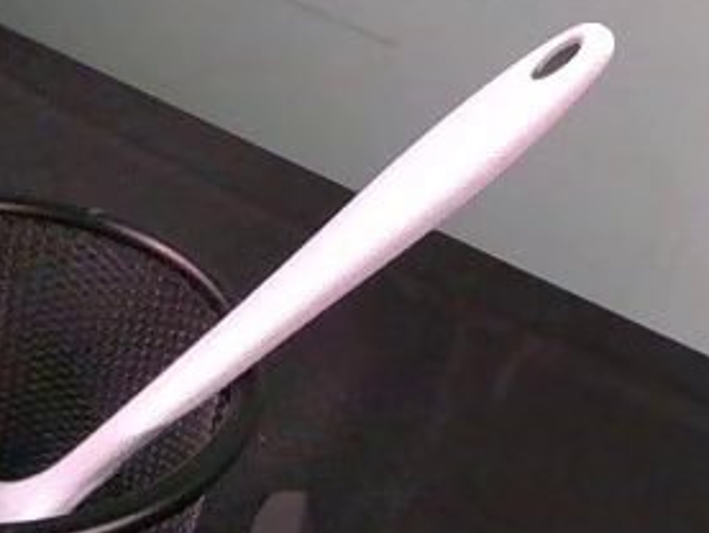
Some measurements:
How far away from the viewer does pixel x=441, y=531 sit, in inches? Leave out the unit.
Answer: 12.6
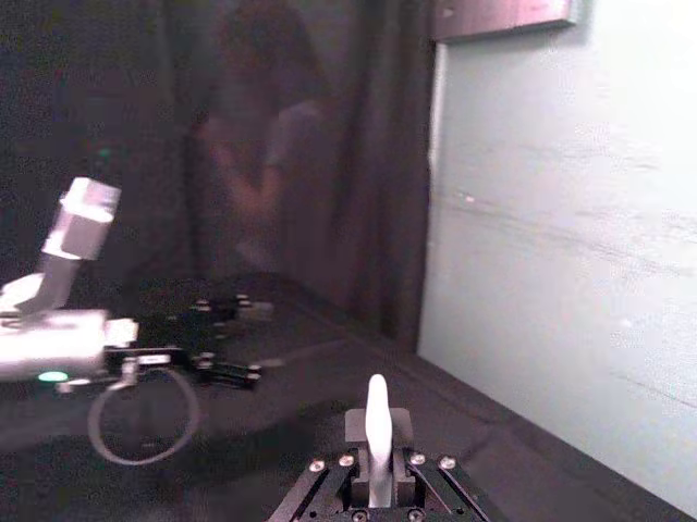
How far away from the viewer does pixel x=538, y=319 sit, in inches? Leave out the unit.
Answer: 30.8
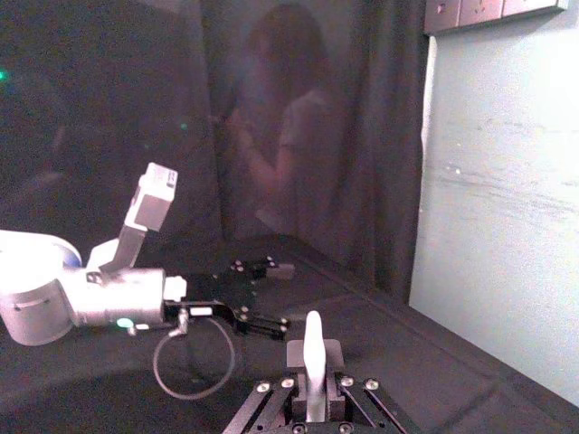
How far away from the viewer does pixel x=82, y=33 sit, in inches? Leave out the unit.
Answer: 25.2
